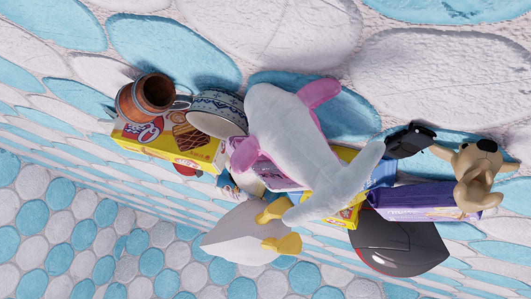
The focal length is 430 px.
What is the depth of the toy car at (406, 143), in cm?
66.2
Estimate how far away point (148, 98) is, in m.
0.744
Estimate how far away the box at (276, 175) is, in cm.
69.1
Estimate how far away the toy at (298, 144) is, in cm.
60.0
